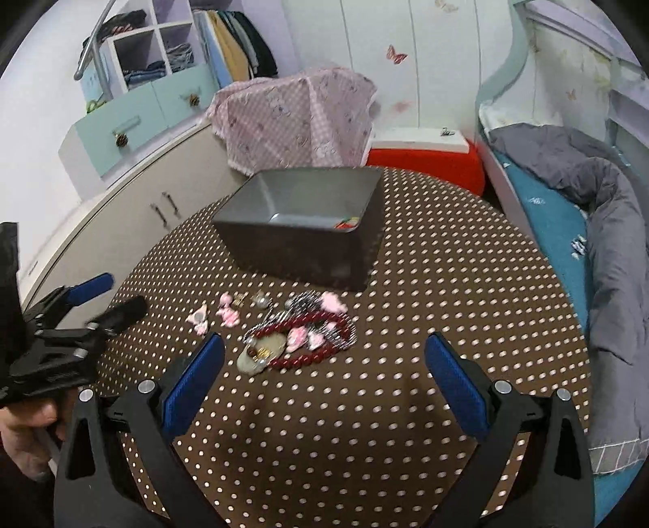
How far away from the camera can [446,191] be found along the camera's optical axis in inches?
11.17

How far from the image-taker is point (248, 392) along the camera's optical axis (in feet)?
0.55

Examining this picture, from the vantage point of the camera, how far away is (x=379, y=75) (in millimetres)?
1170

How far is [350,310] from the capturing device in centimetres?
20.2

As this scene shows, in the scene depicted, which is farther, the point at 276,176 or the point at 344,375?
the point at 276,176

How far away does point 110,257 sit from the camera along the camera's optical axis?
56.8 centimetres

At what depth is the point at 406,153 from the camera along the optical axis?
118.7 cm

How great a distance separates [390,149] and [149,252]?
1.26m

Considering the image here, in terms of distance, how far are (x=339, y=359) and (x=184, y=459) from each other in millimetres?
150

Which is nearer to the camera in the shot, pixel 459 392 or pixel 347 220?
pixel 459 392

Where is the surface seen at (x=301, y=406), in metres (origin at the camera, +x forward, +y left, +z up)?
(0.153, 0.015, -0.097)

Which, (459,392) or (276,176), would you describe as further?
(276,176)

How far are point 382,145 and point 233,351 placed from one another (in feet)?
4.43

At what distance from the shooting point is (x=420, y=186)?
0.30 meters

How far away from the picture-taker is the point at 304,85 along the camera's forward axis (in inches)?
29.31

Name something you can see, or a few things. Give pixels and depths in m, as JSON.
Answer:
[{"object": "grey box", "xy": [300, 235], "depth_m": 0.184}]

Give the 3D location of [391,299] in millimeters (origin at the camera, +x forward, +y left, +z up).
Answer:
(200, -56, -28)

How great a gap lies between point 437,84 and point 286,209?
1.47 meters
